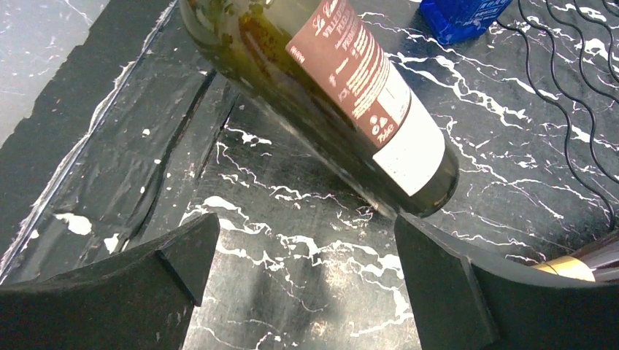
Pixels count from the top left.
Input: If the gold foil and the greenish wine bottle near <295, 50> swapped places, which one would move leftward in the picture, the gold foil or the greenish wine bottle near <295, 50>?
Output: The gold foil.
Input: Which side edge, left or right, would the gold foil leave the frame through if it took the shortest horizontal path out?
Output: Right.
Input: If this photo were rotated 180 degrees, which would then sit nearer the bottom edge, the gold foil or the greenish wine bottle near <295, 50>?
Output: The greenish wine bottle.
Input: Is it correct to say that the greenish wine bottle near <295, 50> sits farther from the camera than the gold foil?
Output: No.
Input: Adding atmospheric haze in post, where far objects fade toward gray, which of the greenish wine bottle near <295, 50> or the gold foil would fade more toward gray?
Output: The gold foil.
